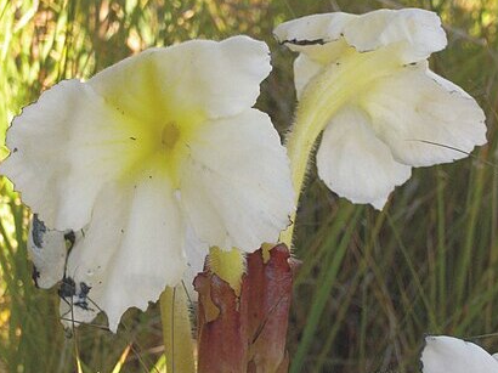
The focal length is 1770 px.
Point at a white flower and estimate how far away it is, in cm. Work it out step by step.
Location: (150, 170)
Edges: (33, 258), (269, 71)
Size in pixels = sqrt((269 - 33)**2 + (258 - 71)**2) = 301 px
Physical size ~ 6.0 cm
Distance = focal length * physical size / size in pixels = 1770 * 6.0 / 301 = 35.3 cm
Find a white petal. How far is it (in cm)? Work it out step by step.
Location: (187, 78)
Edges: (88, 83), (270, 68)
Size in pixels = sqrt((270 - 88)**2 + (83 - 68)**2) = 183 px
Physical size ~ 3.6 cm
Distance = focal length * physical size / size in pixels = 1770 * 3.6 / 183 = 34.8 cm
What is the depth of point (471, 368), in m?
0.353
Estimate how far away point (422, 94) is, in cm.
39.9
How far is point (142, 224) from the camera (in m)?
0.357
